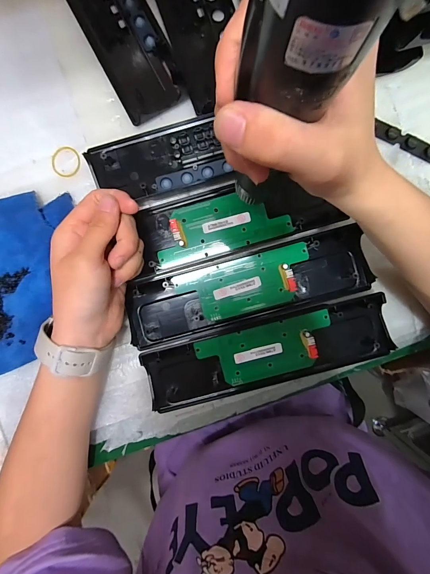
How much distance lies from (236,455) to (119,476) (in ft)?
3.508

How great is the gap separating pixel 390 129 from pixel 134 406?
0.385 m

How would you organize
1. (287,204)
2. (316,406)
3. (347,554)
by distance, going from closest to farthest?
(347,554) → (287,204) → (316,406)

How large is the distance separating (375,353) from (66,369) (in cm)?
28.9

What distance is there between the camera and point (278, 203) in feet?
0.984

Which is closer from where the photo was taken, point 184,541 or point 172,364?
point 184,541

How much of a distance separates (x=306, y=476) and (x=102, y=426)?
0.209 m

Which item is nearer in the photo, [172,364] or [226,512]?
[226,512]

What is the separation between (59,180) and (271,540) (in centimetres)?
37.3

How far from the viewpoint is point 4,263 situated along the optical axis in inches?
12.21

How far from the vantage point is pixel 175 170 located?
31.0 centimetres

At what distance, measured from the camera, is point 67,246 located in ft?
0.736

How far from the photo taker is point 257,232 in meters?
0.300

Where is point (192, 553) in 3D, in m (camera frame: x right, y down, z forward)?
(-0.017, 0.199, 0.223)

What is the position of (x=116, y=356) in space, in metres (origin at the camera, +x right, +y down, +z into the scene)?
(-0.103, 0.072, 0.310)

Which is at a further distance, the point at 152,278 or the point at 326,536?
the point at 152,278

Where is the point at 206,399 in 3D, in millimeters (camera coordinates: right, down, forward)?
(-9, 116, 306)

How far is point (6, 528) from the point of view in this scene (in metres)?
0.253

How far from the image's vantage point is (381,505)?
0.207 meters

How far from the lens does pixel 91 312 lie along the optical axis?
8.82 inches

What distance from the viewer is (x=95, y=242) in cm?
21.7

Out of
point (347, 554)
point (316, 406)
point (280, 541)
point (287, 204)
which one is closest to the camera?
point (347, 554)
